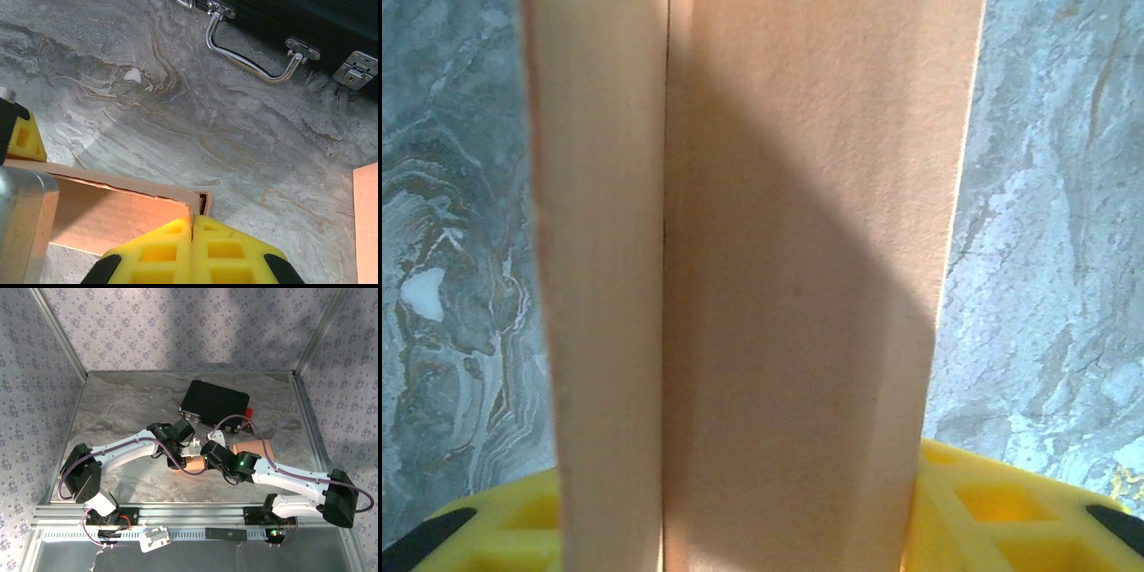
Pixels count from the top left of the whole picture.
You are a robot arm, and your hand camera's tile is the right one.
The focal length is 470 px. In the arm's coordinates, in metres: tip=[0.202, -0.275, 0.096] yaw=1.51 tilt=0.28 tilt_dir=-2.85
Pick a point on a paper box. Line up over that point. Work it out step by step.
Paper box: at (787, 239)
Spot straight below the gripper: (775, 462)
Offset right in the image ≈ 0.004 m
Offset up in the image ≈ 0.046 m
Image right, in the arm's axes = (cos(yaw), sin(yaw)) = (cos(1.51), sin(1.51)) = (0.061, 0.998)
Image up, in the arm's axes = (-sin(yaw), cos(yaw)) = (-0.998, 0.061)
Move = offset right · image right + offset up · image up = 0.004 · (0.061, 0.998) + 0.046 · (-0.998, 0.061) = (-0.046, 0.007) m
New position = tip + move = (0.202, -0.275) + (-0.046, 0.007) = (0.156, -0.268) m
Length of the move = √((-0.046)² + 0.007²) = 0.047 m
Lined up already (within 0.02 m)? 0.047 ≥ 0.02, so no
